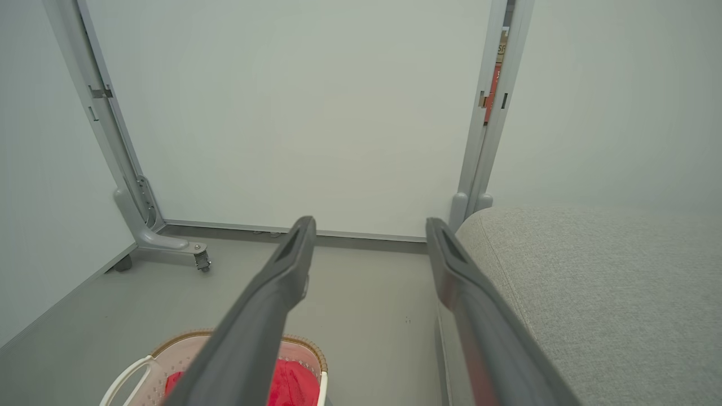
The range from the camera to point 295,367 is 44 centimeters.
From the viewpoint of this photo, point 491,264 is 39 centimeters away.
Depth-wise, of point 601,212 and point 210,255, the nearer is point 601,212.
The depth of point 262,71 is 68 centimeters.
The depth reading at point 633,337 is 25 centimeters.
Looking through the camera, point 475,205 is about 78 centimeters away.
